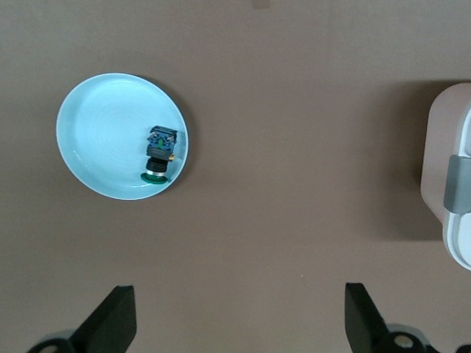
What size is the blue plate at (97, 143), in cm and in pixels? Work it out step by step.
Actual size ≈ 18.4 cm
Opposite edges: (56, 137), (188, 137)
Size in pixels = 188 − 56 = 132 px
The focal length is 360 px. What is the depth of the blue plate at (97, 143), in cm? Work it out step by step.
Distance from the camera = focal length × actual size ÷ size in pixels = 360 × 18.4 ÷ 132 = 50.2 cm
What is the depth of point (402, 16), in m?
0.474
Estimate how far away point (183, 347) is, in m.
0.623
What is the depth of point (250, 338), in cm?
62.0
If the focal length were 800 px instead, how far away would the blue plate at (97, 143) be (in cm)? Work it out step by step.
Distance from the camera = focal length × actual size ÷ size in pixels = 800 × 18.4 ÷ 132 = 111.5 cm
